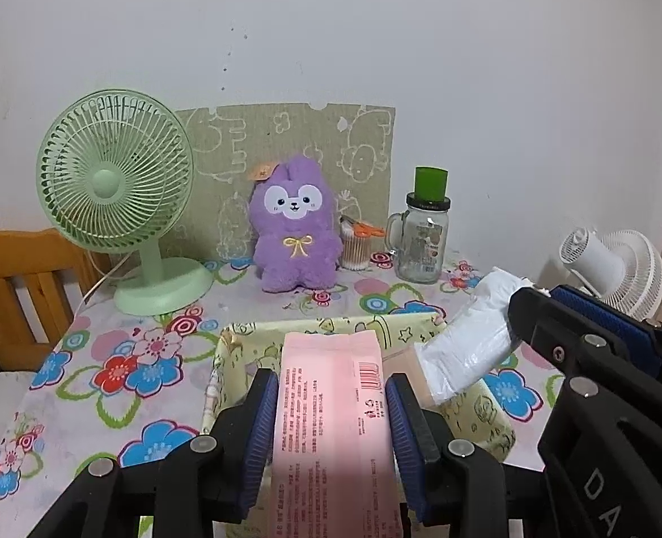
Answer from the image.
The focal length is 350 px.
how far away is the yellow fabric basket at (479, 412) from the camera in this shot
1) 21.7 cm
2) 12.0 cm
1)
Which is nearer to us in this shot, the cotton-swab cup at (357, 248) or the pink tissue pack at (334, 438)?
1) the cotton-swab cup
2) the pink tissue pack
2)
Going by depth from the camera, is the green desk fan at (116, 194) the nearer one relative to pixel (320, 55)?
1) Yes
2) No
1)
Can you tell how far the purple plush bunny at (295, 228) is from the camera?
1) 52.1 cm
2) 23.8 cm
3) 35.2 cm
1)
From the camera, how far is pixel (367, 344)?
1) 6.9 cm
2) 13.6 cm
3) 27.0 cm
2)
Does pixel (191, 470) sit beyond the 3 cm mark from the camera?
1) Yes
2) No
1)
